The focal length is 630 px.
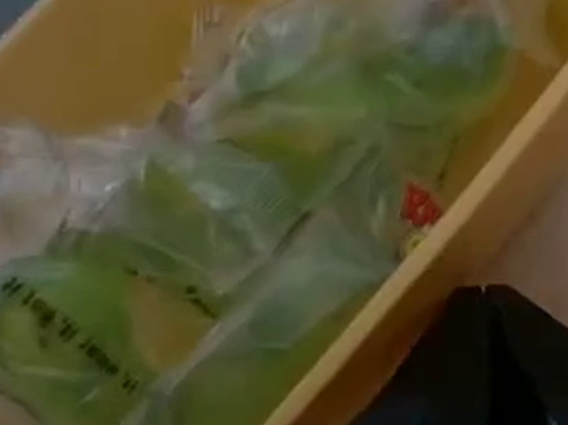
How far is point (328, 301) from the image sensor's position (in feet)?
0.35

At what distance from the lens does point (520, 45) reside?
0.11m

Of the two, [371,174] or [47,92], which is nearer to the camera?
[371,174]

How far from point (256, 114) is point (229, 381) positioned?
4.7cm

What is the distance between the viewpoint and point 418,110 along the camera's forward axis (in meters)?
0.11

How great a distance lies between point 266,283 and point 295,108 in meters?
0.03

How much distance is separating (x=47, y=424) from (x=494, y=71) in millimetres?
102

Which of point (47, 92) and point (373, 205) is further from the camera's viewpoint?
point (47, 92)

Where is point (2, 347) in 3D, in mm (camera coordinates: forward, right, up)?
(118, -46, -23)

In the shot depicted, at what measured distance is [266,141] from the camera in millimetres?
117

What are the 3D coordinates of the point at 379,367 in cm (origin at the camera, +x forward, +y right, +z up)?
(9.0, 1.4, -2.2)

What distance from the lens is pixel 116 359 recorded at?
11.6 cm

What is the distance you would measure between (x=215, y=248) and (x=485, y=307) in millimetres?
48

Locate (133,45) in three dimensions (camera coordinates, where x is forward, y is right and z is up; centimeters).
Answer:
(15.4, -3.3, 3.8)

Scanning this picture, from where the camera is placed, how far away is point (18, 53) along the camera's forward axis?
0.14 meters

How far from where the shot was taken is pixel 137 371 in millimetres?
116

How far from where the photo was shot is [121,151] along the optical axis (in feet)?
0.40

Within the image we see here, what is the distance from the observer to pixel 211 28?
0.16 metres

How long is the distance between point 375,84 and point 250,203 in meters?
0.03

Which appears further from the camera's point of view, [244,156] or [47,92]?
[47,92]

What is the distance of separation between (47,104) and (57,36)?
1.5cm
